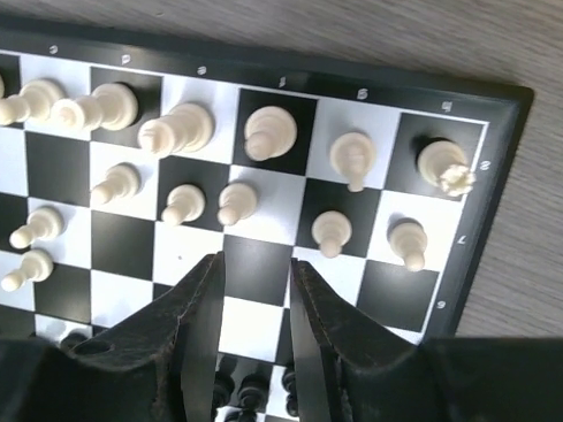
What's the camera-distance offset of the spot at pixel (539, 331) beyond the spot at pixel (544, 420), in mm? No need to be exact. 183 mm
Please tell me the depth of the spot at pixel (560, 206) as seen from the camera. Measure in mm. No need to be exact. 194 mm
How long would a straight line from the spot at pixel (161, 398) to the spot at pixel (465, 227) be, in mm? No need to be exact. 155 mm
I'd like the distance from the camera to the spot at pixel (161, 398). Measure in mm. No need to be exact. 61 mm
How far apart are the spot at pixel (539, 331) and the spot at pixel (544, 420) in real space, point to point, in mm? No need to be exact. 214 mm
Check whether the spot at pixel (510, 277) lies at a greater depth than the spot at pixel (100, 59). yes
